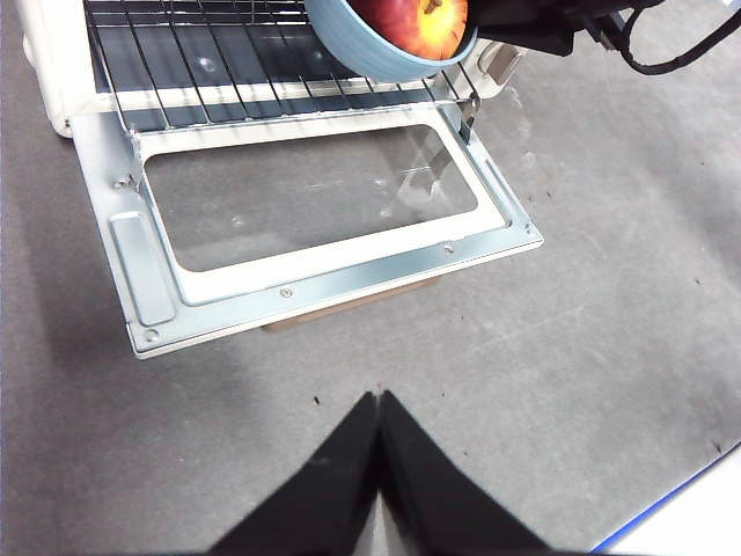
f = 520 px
The blue bowl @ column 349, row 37 sits 25.6 cm from the gripper's fingertips.
Lining the jaws up with the apple requires a translation of 2.7 cm to the right and 10.1 cm up.
